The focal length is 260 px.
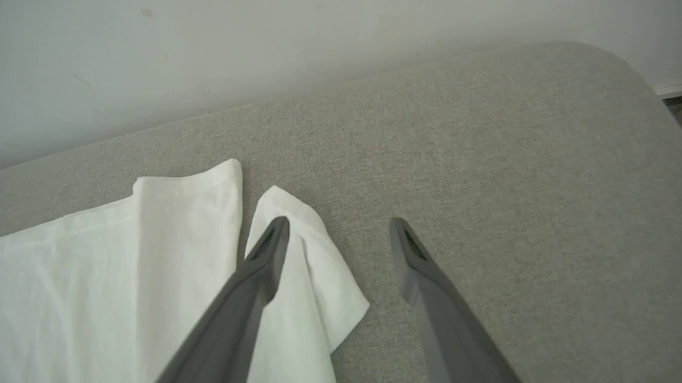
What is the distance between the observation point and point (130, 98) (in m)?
0.320

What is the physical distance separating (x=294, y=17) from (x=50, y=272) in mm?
306

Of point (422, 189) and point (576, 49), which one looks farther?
point (576, 49)

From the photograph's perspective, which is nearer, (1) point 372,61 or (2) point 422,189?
(2) point 422,189

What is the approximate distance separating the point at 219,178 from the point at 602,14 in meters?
0.473

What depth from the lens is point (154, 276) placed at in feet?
0.581

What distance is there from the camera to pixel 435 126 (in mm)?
223

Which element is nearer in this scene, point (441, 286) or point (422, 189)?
point (441, 286)

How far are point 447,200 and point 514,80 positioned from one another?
0.151m

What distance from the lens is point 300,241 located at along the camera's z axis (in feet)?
0.574

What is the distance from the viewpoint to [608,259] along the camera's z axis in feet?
0.553

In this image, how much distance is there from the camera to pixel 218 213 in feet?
0.657

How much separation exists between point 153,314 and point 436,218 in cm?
20.3

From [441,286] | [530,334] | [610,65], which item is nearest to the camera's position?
[441,286]

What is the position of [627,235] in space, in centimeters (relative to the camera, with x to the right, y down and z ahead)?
(20.4, 3.3, 17.4)

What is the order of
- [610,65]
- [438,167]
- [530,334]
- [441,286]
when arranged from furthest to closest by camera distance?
[610,65] → [438,167] → [530,334] → [441,286]

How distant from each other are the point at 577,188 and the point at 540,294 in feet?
0.292

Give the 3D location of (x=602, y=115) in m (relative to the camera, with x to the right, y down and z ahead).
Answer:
(0.233, -0.066, 0.220)

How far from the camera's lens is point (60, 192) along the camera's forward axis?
0.792 ft

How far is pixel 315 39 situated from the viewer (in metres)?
0.285

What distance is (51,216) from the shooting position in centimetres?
22.9

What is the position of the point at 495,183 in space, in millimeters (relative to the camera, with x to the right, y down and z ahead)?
(118, -5, 195)

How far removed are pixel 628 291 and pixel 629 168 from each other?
100mm
